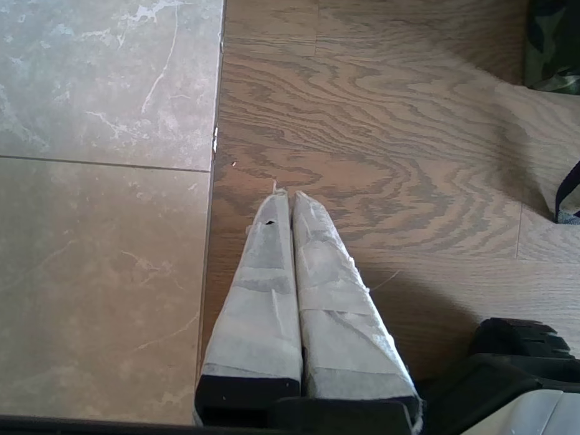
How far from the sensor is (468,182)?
59.4cm

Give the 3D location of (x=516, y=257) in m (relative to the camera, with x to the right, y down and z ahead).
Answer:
(0.322, 0.058, 0.603)

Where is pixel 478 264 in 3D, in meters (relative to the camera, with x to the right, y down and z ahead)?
(0.268, 0.068, 0.599)

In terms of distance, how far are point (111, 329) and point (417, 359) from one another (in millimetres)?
444

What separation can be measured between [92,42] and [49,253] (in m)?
0.307

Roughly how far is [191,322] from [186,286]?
0.052 meters

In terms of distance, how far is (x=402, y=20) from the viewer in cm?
57.9

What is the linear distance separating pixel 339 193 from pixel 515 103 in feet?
0.906

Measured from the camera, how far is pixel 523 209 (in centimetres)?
60.2

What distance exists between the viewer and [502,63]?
0.592 m

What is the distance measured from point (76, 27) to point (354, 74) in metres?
0.397

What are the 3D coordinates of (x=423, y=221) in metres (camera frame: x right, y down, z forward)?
(0.188, 0.006, 0.591)

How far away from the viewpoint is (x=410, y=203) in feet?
1.930

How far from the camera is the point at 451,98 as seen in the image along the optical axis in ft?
1.930

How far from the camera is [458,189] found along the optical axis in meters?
0.593

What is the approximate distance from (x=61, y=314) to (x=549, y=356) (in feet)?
2.043

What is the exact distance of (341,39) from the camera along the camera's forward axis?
22.58 inches

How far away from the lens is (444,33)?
585 millimetres
